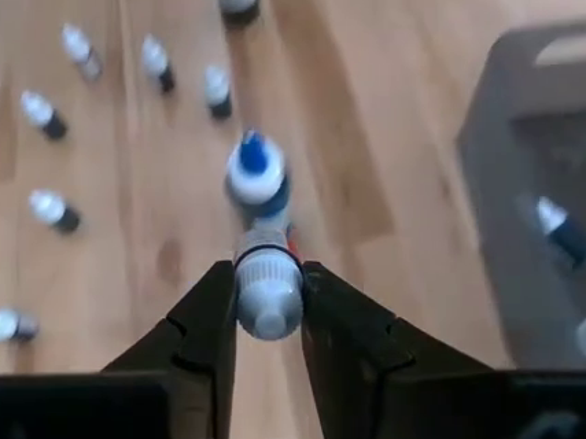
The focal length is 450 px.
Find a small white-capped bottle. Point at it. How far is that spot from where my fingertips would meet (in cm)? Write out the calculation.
Where the fingertips would meet: pixel (271, 279), depth ~ 10.9 cm
Small white-capped bottle: pixel (81, 52), depth ~ 34.8 cm
Ahead = object depth - fingertip depth = 34.8 - 10.9 = 23.9 cm
Right of the fingertips ~ -12.6 cm
Down from the fingertips ~ -13.7 cm
Distance = sqrt(ahead**2 + right**2 + down**2) = sqrt(23.9**2 + (-12.6)**2 + (-13.7)**2) = 30.3 cm
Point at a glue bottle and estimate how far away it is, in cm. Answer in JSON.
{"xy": [258, 187], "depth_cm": 21.5}
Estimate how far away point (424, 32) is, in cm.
34.7
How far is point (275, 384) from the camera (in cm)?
26.7
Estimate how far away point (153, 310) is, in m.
0.295
